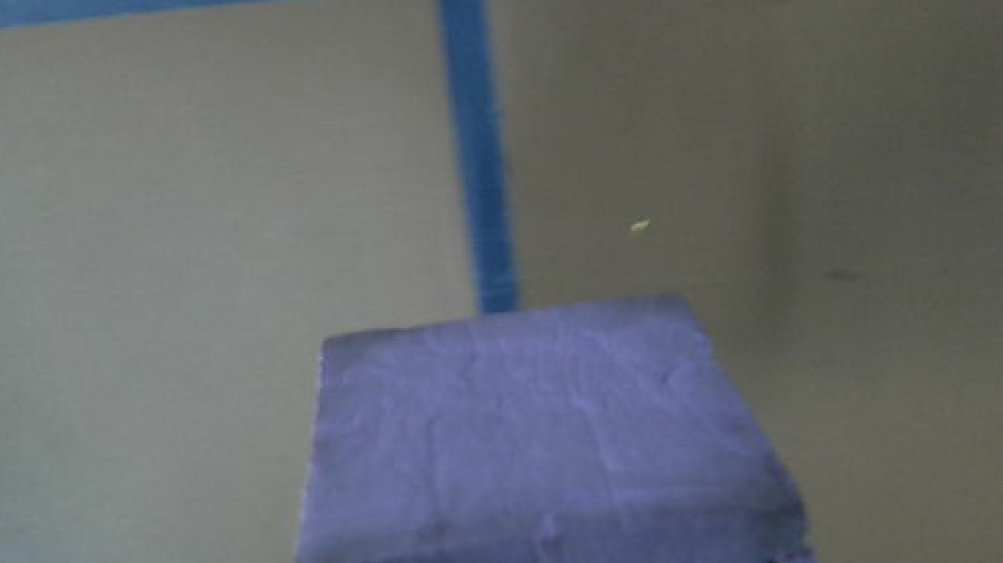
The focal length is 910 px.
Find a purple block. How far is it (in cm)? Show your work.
Location: (554, 558)
Edges: (303, 523), (803, 523)
Span in pixels = 803 - 303 = 500 px
Actual span ≈ 5.9 cm
Depth = focal length × actual span / span in pixels = 910 × 5.9 / 500 = 10.7 cm
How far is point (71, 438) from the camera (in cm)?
23.6
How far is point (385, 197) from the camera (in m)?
0.202
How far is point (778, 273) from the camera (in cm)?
20.0
